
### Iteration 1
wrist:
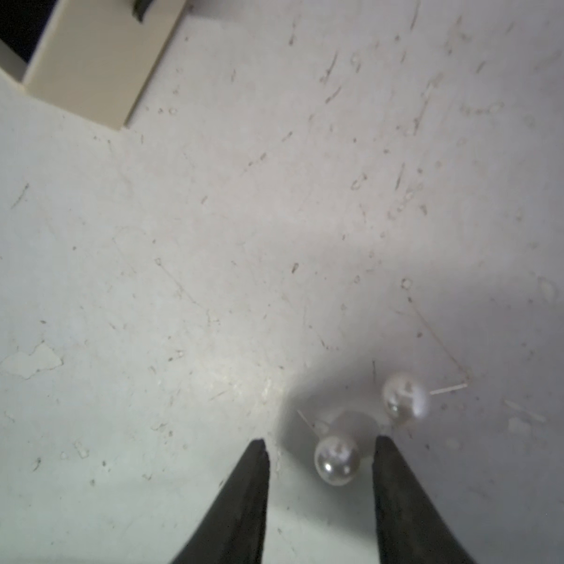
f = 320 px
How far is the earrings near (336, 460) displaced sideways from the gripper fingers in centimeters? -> right 0.5
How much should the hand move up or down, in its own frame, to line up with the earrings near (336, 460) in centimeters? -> down 0.4
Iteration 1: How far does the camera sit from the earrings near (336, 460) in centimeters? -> 9.9

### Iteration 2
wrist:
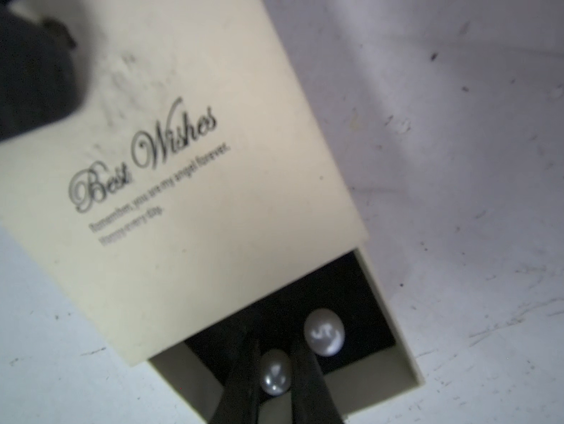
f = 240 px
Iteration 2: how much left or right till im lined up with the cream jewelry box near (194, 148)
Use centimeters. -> left 1.9
